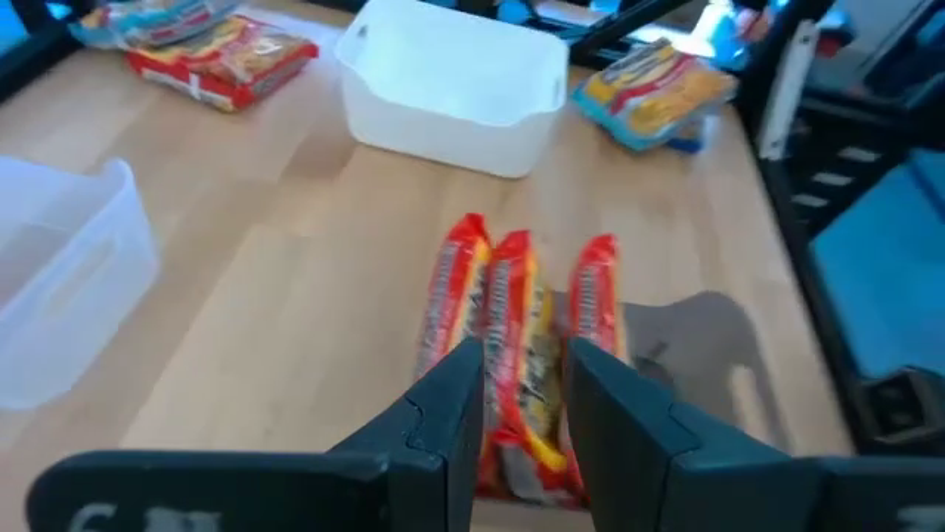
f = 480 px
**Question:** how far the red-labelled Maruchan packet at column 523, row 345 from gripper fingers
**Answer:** ~117 millimeters

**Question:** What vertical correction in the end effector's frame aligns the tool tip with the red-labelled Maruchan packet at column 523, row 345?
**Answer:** 54 millimeters down

